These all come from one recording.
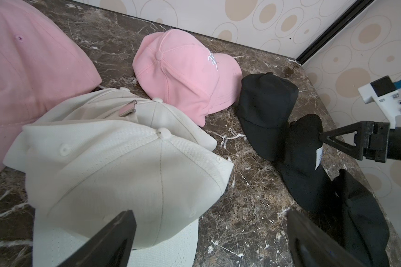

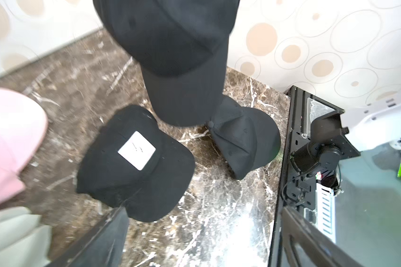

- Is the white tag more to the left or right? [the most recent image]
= left
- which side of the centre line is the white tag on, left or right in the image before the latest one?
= right
